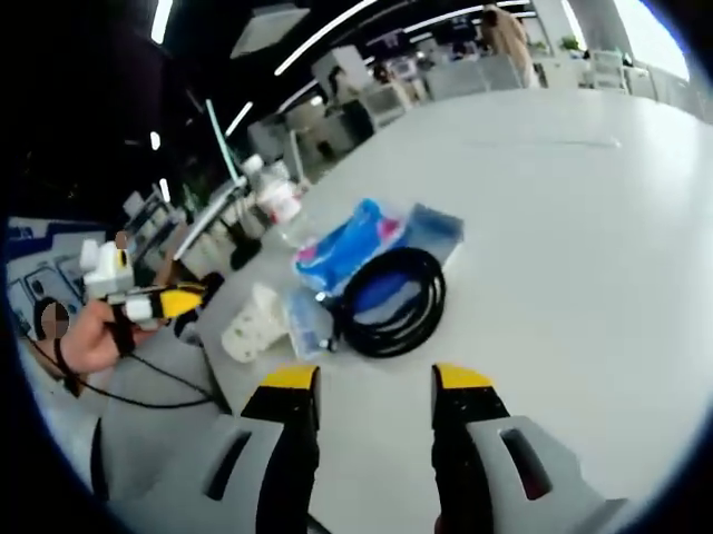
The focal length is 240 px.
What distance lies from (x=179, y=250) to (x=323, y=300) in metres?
0.408

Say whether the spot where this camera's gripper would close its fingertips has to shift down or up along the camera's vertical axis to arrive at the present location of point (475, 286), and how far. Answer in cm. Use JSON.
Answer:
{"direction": "up", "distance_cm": 3.3}

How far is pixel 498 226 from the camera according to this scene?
22.5 centimetres

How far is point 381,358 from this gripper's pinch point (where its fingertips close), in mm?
65

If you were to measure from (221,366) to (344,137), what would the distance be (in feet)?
13.303

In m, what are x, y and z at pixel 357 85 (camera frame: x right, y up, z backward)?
(-0.162, 2.673, -2.860)

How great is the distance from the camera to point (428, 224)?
0.831ft

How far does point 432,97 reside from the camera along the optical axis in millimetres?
903

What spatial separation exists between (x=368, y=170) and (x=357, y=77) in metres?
3.477

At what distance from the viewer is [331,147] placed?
389.0cm

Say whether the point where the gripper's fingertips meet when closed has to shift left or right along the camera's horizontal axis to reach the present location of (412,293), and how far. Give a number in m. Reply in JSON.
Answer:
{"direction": "right", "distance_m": 0.028}

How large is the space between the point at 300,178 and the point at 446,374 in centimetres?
154.4

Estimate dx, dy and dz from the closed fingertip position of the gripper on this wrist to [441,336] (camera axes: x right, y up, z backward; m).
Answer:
(0.048, -0.005, -0.049)

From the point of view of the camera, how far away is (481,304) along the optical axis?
0.582 feet

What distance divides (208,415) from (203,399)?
0.033 meters

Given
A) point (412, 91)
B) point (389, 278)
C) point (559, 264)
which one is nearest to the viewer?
point (559, 264)

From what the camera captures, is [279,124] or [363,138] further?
[279,124]

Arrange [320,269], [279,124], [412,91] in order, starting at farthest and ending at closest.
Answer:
1. [279,124]
2. [412,91]
3. [320,269]

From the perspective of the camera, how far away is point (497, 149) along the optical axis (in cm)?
33.5

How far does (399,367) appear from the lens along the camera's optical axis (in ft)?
0.571

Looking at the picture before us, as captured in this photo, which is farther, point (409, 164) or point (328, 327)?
point (409, 164)

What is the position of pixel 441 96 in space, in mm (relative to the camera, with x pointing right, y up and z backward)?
(346, 776, -874)

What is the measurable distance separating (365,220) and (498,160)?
242 millimetres

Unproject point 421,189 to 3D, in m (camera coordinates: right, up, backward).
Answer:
(0.083, 0.111, -0.349)

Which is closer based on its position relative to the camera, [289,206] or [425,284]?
[425,284]

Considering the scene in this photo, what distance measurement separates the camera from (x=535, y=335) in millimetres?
135

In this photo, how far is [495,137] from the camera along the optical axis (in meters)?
0.372
